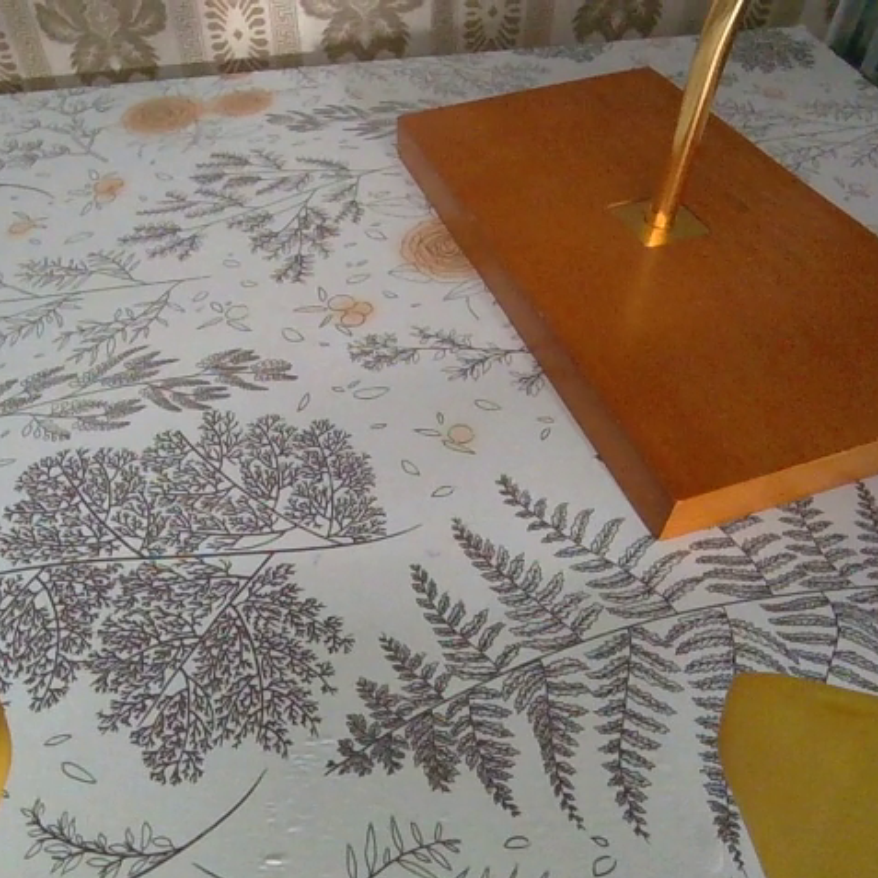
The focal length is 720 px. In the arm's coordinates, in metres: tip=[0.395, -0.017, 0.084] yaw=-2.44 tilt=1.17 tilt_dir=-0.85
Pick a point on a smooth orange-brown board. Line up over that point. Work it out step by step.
Smooth orange-brown board: at (744, 369)
Where the gripper would land: (383, 846)
Offset right in the image ≈ 0.106 m
Offset up in the image ≈ 0.112 m
Image right, in the arm's axes = (cos(yaw), sin(yaw)) = (cos(-2.44), sin(-2.44)) = (-0.764, -0.645)
Image up, in the arm's axes = (-sin(yaw), cos(yaw)) = (0.645, -0.764)
Move = offset right × image right + offset up × image up = 0.106 × (-0.764, -0.645) + 0.112 × (0.645, -0.764) = (-0.009, -0.154) m
Target = tip + move = (0.395, -0.017) + (-0.009, -0.154) = (0.386, -0.171) m
Distance to move = √((-0.009)² + (-0.154)²) = 0.154 m
Lined up to begin with (within 0.02 m)? 0.154 ≥ 0.02, so no
